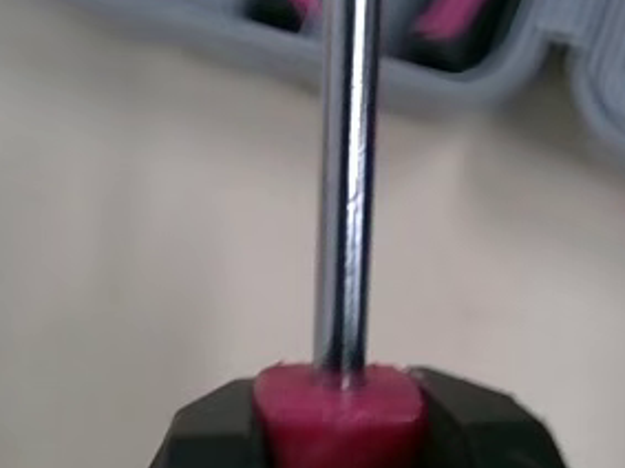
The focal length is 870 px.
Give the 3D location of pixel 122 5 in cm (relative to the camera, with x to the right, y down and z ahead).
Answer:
(-3.8, -4.6, 17.9)

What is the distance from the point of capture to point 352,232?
0.300 feet

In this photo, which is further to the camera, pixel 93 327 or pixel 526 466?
pixel 93 327

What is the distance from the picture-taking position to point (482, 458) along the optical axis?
7.5 centimetres

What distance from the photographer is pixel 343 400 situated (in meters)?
0.09

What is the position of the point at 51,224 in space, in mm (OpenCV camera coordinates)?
(-56, -2, 187)

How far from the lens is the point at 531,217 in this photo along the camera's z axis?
0.17 m

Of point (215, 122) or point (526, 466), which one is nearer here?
point (526, 466)

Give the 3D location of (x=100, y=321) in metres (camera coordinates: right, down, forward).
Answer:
(-0.044, 0.018, 0.179)

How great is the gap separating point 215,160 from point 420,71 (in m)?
0.05

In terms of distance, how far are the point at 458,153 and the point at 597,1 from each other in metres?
0.04

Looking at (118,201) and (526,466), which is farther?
(118,201)

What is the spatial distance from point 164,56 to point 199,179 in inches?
1.28

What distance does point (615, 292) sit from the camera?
0.17m

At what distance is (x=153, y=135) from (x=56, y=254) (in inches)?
1.31

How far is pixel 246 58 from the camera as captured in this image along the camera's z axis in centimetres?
17.7

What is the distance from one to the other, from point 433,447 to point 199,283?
0.10 meters

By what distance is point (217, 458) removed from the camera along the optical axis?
2.93 inches

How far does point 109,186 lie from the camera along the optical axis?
0.616 ft

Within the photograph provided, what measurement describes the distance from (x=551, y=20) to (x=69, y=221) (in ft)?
0.34

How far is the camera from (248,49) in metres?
0.17
